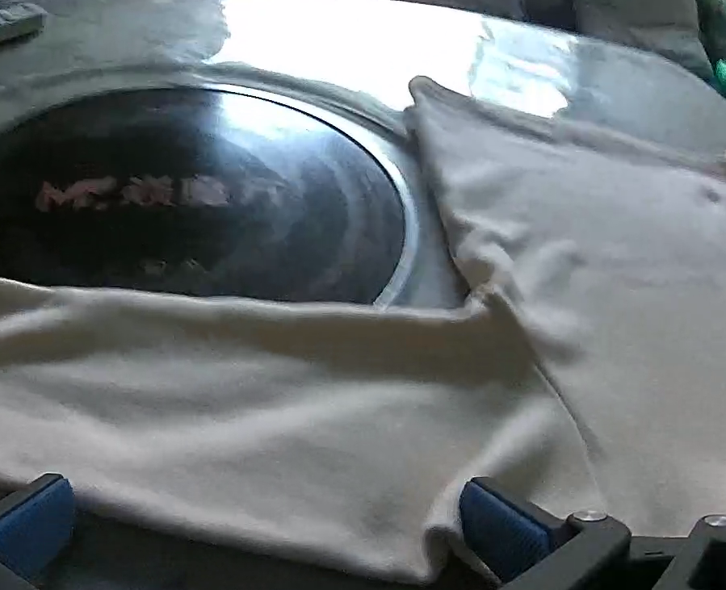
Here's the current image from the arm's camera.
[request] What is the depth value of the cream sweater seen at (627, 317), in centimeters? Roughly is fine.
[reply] 24 cm
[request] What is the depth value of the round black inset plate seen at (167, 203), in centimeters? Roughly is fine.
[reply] 26 cm
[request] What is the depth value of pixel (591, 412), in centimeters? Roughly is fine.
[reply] 19 cm
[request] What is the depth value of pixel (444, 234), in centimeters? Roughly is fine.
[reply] 28 cm
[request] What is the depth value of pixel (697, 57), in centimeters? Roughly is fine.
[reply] 185 cm
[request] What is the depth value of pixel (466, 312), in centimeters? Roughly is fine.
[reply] 21 cm
